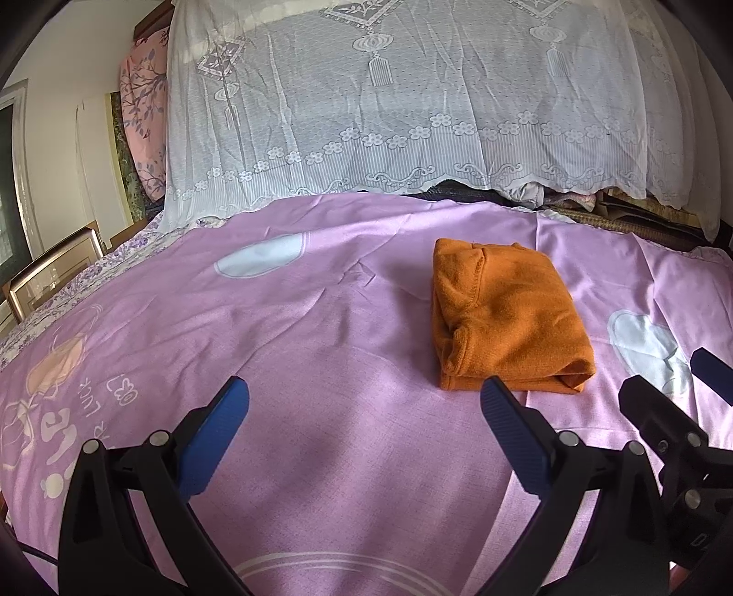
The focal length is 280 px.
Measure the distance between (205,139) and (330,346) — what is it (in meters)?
0.837

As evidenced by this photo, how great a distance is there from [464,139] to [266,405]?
686 mm

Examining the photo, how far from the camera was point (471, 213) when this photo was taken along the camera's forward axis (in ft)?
1.726

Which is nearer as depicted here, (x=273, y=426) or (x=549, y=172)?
(x=273, y=426)

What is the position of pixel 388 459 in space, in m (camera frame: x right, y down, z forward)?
(0.016, 0.107, 0.169)

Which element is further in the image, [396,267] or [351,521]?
[396,267]

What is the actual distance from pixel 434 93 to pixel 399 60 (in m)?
0.124

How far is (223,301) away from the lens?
1.110 feet

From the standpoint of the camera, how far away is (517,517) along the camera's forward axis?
11.7cm

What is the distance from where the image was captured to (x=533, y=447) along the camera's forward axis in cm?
6.6

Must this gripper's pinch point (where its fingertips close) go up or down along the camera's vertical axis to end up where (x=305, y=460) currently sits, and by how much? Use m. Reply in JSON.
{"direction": "down", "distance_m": 0.072}

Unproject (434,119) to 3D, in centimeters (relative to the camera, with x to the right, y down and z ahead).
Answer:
(16.9, -43.9, 56.7)

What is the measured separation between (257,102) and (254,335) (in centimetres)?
71.0

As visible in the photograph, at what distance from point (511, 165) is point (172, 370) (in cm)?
75.7

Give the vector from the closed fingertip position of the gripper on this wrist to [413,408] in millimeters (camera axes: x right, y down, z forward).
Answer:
(38, 48, 72)

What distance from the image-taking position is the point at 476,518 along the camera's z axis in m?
0.125

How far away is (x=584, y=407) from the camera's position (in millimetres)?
174

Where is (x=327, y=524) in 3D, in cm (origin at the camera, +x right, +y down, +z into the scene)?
(-2.2, 13.4, 12.8)

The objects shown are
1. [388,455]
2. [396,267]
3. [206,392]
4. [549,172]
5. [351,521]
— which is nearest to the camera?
[351,521]

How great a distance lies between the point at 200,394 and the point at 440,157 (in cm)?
68.5

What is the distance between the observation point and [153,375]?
23.3 cm

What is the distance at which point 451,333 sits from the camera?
23.5 cm

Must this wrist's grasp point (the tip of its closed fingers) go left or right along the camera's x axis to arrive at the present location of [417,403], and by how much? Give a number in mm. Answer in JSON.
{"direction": "right", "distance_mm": 41}

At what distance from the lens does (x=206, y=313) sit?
0.315 metres

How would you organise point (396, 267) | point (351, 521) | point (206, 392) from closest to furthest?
point (351, 521) → point (206, 392) → point (396, 267)

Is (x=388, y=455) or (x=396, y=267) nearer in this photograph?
(x=388, y=455)

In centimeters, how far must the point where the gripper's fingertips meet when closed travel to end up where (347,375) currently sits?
9.7
